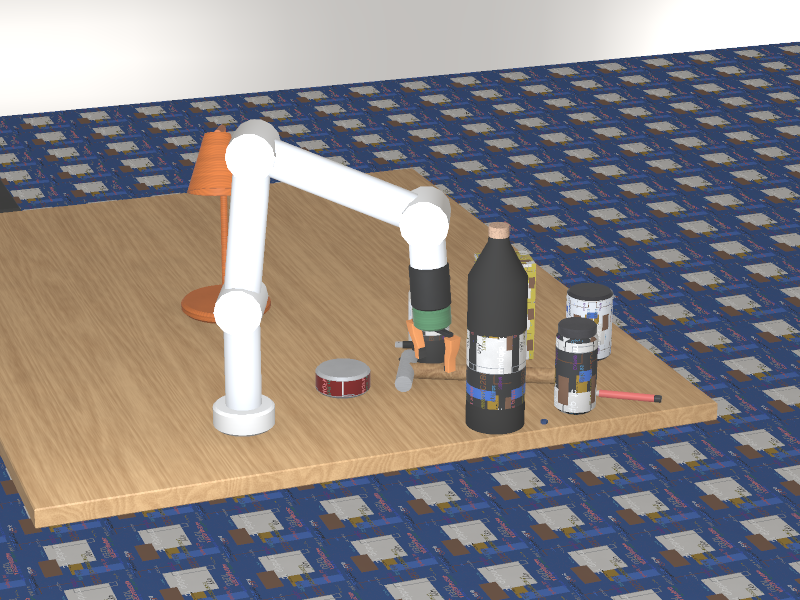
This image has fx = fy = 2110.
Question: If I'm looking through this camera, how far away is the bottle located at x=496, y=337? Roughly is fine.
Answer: Roughly 10 feet

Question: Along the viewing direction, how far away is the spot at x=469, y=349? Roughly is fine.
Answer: Roughly 10 feet

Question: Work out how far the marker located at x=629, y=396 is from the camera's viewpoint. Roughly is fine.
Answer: Roughly 11 feet

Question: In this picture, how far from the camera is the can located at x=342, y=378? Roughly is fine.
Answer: Roughly 11 feet

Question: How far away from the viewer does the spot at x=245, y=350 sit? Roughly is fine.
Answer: Roughly 10 feet

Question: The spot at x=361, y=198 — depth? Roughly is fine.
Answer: Roughly 10 feet

